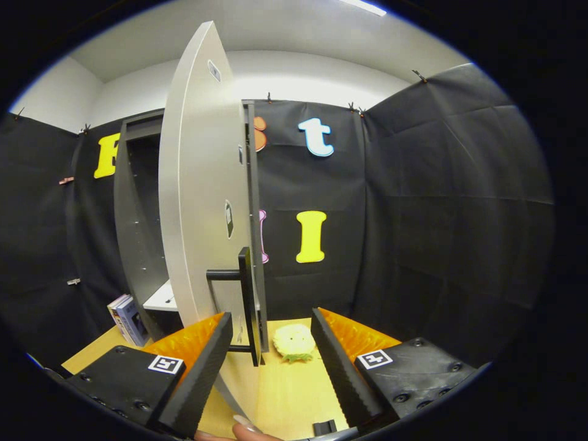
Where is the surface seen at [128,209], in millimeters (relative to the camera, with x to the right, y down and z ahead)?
(-444, -40, 407)

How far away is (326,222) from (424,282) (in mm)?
648

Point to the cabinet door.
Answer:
[201,203]

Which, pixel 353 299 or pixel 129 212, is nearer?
pixel 129 212

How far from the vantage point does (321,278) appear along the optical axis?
114.3 centimetres

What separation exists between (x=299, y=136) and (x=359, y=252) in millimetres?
857

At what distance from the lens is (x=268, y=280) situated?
1.073 meters

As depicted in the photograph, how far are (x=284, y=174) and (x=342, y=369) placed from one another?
1.036 m

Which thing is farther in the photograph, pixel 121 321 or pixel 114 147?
pixel 114 147

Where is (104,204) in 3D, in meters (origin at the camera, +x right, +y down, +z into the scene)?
(-0.957, -0.113, 0.680)

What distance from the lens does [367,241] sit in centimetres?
116.6

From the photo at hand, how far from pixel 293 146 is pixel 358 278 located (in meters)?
1.005

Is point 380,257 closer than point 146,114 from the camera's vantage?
No

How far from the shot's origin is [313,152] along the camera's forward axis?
105.8cm

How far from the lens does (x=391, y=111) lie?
0.861 meters

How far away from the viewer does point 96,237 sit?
2.146 feet

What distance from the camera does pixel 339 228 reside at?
1140mm

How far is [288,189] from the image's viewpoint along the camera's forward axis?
41.30 inches
